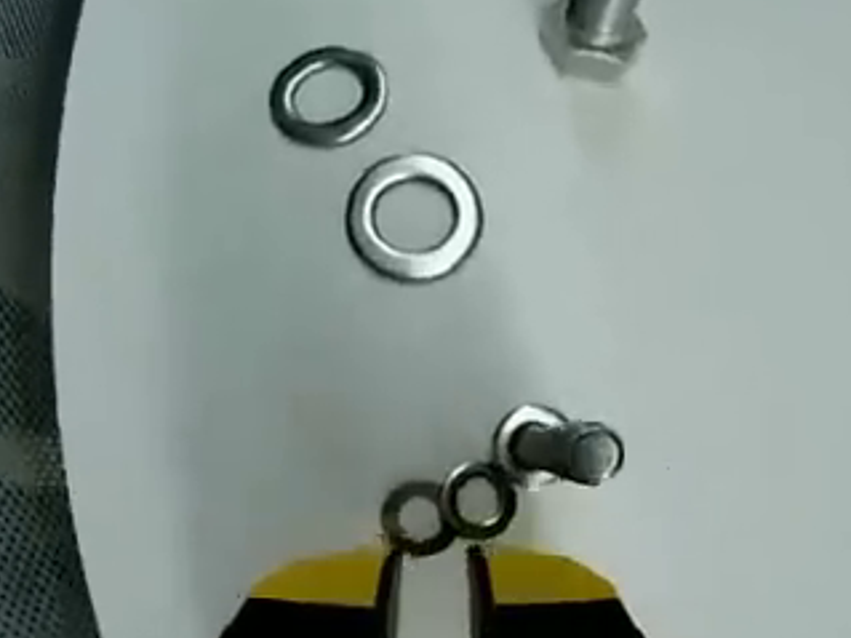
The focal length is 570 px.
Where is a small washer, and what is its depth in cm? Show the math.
Pixel: (406, 265)
Endpoints: (348, 218), (481, 218)
Span in the image = 481 - 348 = 133 px
True span ≈ 3.6 cm
Distance from the camera = focal length * true span / span in the image = 570 * 3.6 / 133 = 15.4 cm
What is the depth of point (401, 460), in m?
0.137
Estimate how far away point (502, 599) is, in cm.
8.8
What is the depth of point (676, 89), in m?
0.161
